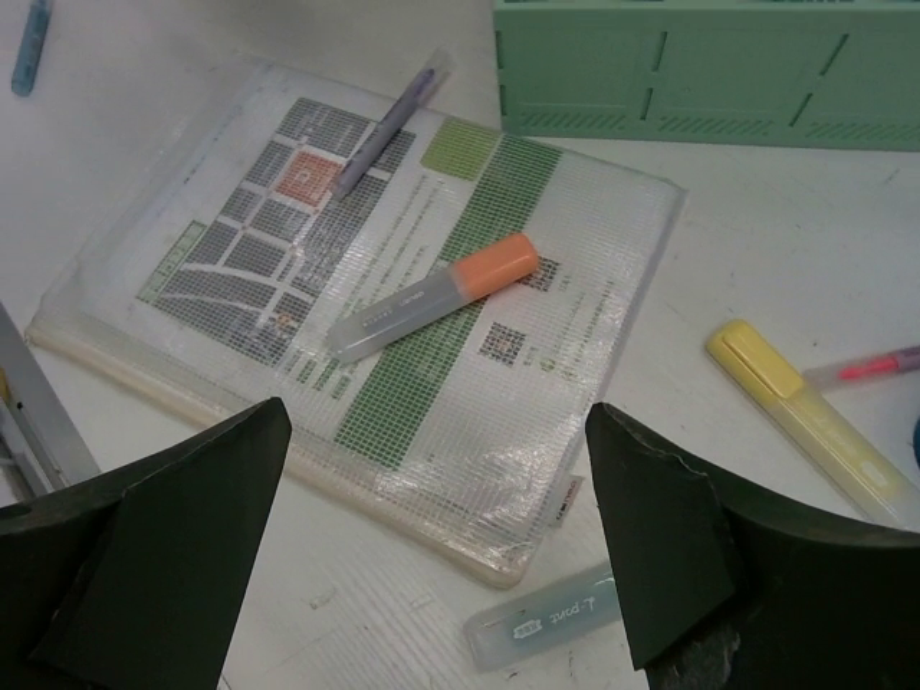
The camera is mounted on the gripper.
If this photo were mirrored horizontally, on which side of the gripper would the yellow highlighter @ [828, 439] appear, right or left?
Left
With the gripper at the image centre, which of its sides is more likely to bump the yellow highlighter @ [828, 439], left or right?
Right
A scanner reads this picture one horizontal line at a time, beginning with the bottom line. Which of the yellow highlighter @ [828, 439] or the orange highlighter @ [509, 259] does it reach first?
The yellow highlighter
